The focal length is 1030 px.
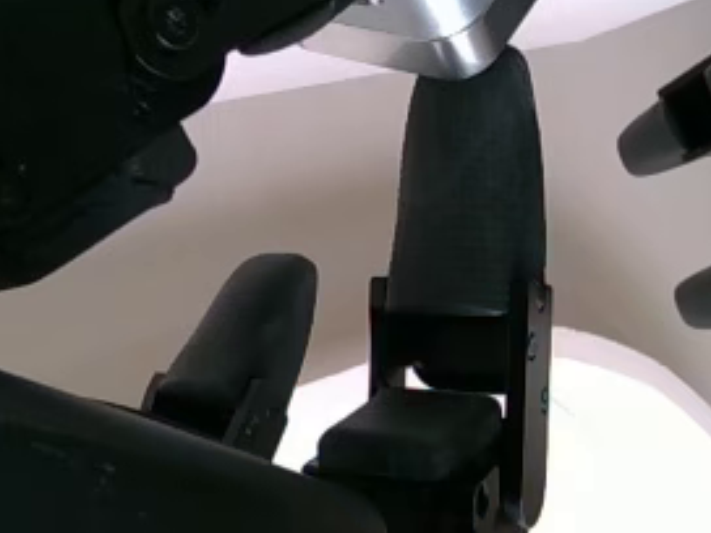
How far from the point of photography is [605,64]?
1324 millimetres

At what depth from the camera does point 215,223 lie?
0.988 metres

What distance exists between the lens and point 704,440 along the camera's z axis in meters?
1.257

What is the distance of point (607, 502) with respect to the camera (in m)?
1.427

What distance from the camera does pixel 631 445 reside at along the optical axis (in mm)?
1336

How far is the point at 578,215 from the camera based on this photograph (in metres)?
1.306

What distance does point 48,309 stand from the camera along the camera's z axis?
88.0cm

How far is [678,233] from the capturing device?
55.96 inches
